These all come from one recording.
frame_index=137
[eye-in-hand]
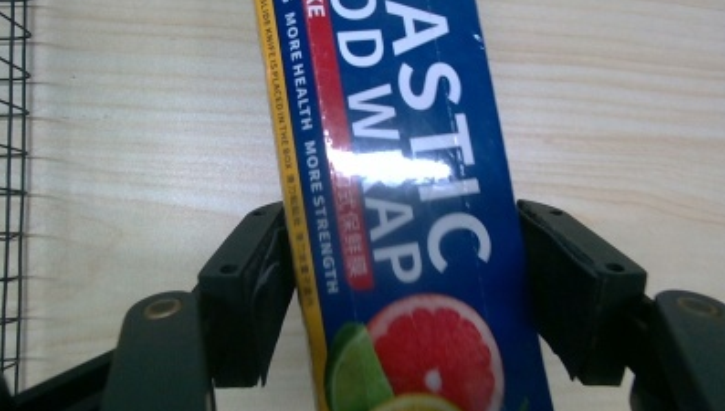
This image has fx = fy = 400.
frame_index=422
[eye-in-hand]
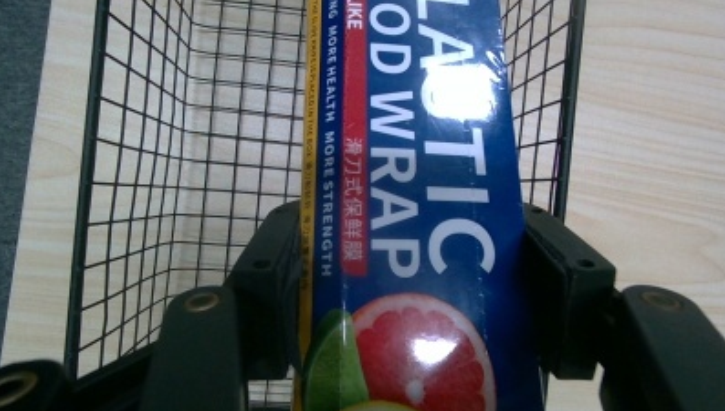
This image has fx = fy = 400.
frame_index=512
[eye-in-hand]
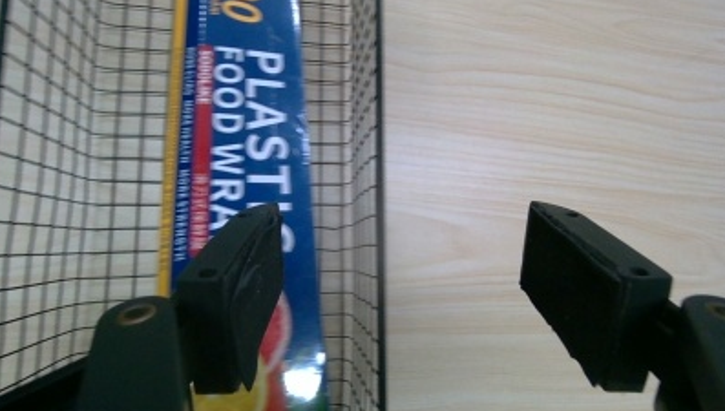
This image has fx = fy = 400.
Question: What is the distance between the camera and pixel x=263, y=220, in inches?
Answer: 3.5 inches

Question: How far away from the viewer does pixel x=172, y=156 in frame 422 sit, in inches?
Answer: 7.4 inches

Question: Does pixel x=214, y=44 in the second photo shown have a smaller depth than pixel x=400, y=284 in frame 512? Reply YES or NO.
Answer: YES

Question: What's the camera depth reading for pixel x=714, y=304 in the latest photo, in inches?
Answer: 2.5 inches

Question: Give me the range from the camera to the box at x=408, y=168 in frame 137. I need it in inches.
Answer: 3.4 inches

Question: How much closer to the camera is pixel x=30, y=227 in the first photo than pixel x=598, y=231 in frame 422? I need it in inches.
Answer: 3.4 inches

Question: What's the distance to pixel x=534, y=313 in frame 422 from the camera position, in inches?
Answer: 3.3 inches

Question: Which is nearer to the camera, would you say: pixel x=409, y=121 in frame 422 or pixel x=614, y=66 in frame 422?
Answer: pixel x=409, y=121 in frame 422

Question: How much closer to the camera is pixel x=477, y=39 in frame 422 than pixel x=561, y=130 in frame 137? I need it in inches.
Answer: 1.9 inches

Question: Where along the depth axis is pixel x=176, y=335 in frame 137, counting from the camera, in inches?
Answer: 2.4 inches

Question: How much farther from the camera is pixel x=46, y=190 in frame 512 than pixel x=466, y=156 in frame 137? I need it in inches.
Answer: 4.8 inches

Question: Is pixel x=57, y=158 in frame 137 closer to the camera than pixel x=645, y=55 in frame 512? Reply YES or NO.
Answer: YES

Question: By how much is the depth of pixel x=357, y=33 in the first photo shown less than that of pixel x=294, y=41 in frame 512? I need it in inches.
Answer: 2.9 inches

